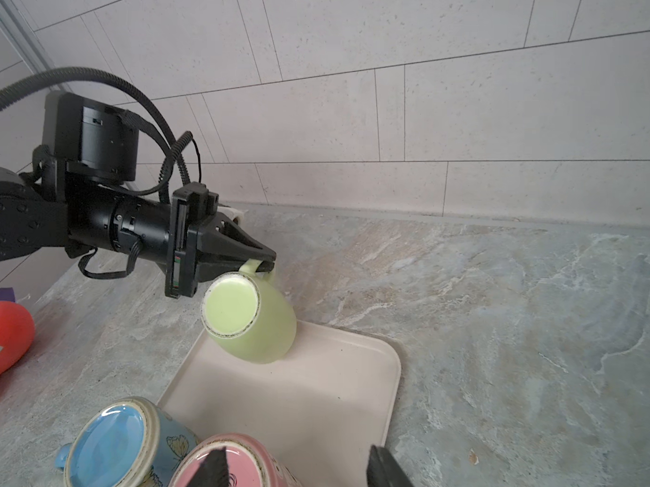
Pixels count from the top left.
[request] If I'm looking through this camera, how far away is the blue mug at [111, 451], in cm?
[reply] 26.1 cm
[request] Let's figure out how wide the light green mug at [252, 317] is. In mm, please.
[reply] 78 mm
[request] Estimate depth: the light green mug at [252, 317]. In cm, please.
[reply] 30.1 cm
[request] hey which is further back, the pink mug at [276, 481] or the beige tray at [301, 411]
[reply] the beige tray
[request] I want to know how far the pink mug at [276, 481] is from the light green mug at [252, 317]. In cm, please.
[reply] 12.8 cm
